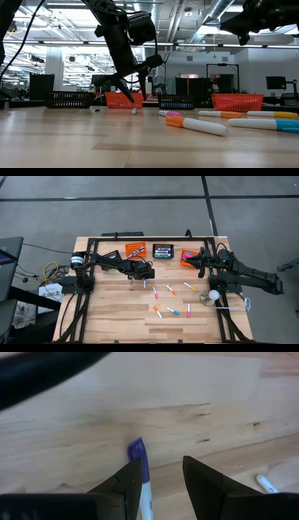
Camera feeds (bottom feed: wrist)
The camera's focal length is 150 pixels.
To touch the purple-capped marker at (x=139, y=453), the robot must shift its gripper 19 mm to the left, 0 mm up and 17 mm forward.
